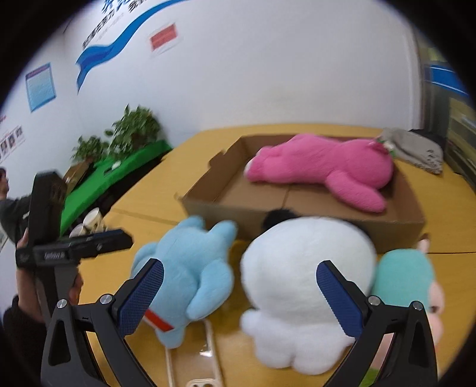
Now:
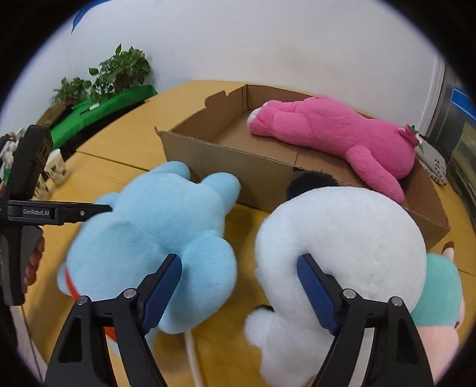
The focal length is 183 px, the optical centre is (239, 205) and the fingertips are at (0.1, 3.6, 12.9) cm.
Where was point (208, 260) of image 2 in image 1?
[213, 276]
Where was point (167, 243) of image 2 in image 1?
[192, 269]
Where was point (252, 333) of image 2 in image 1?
[246, 326]
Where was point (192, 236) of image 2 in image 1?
[205, 263]
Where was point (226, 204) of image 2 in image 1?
[228, 241]
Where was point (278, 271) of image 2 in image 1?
[251, 283]
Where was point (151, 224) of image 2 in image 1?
[181, 259]
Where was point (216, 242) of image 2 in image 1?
[219, 266]
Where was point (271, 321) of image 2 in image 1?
[257, 317]
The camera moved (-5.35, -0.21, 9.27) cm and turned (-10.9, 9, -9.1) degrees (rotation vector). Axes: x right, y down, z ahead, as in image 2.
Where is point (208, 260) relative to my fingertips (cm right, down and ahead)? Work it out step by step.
Match in image 1: (213, 276)
Lens distortion: small
Corrected for the turn = (213, 276) rotated by (10.9, -9, 9.1) degrees = (177, 233)
Parallax in x = 177 - 208 = -31 px
Pixels from centre = 177 - 239 = -62 px
Depth = (focal length * move right - pixels from centre * move ahead) / parallax = (183 * (-5.35) - (-62) * 9.27) / (-31) = (-979.05 - (-574.74)) / (-31) = -404.31 / (-31) = 13.0 cm
Right of the camera = (x - centre x) * depth / focal length = (208 - 239) * 13.0 / 183 = -2.2 cm
Down from the camera = (y - centre y) * depth / focal length = (260 - 205) * 13.0 / 183 = 3.9 cm
From the fingertips = (right, down, depth) - fingertips = (-2.2, 3.9, 13.0) - (0.1, 3.6, 12.9) = (-2.3, 0.3, 0.1) cm
Between the fingers? maybe
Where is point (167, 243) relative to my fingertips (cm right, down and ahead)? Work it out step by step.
Match in image 1: (192, 269)
Lens distortion: too large to triangulate
Depth ≈ 13.0 cm
Right of the camera ≈ -5.4 cm
Down from the camera ≈ 2.9 cm
From the fingertips = (right, down, depth) - fingertips = (-5.4, 2.9, 13.0) - (0.1, 3.6, 12.9) = (-5.5, -0.7, 0.1) cm
Between the fingers? no
